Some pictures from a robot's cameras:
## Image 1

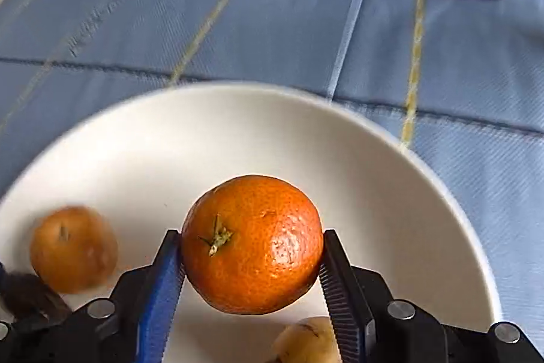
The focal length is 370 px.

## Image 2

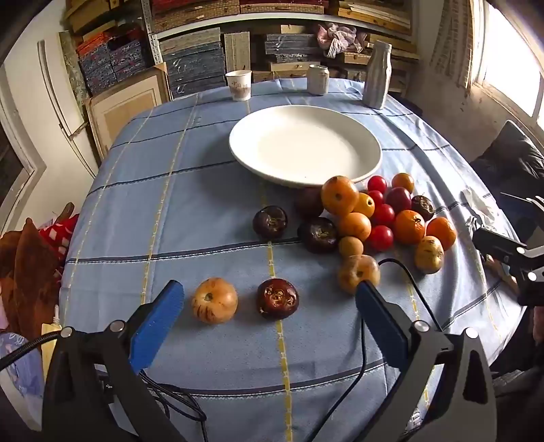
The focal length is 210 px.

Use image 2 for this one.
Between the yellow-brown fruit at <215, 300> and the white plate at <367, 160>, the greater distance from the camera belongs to the white plate.
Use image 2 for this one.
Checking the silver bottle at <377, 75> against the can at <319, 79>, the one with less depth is the silver bottle.
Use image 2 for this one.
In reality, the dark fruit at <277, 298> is 4.0 centimetres wide.
